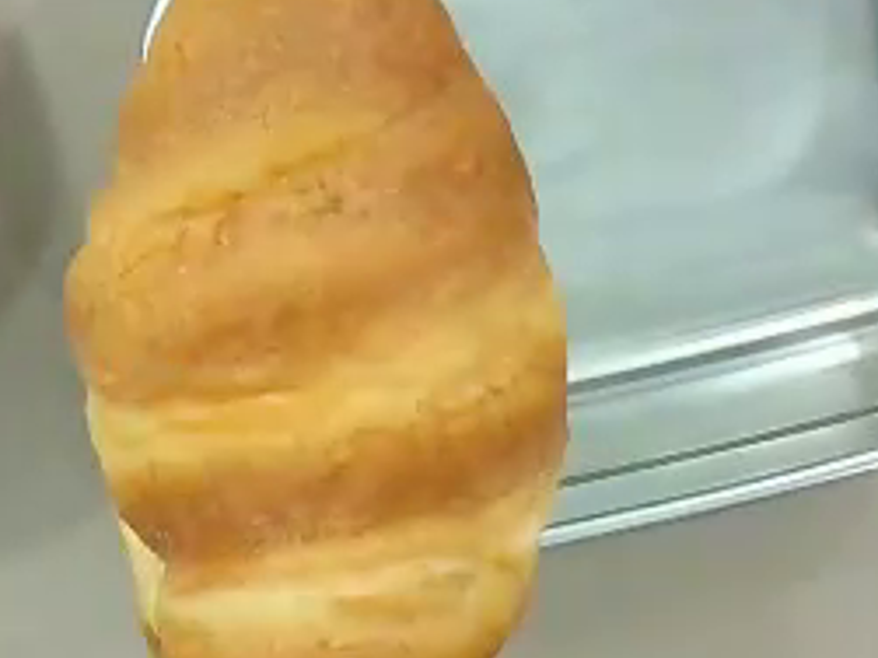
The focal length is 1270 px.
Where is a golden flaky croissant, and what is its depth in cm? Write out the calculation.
Pixel: (309, 295)
Edge pixels: (117, 507), (562, 398)
Size in the image = √((562 − 117)² + (507 − 398)²) = 458 px
Real size ≈ 4.1 cm
Depth = focal length × real size / size in the image = 1270 × 4.1 / 458 = 11.4 cm
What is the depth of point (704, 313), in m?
0.278
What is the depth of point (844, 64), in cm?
26.5
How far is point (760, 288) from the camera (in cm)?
27.6
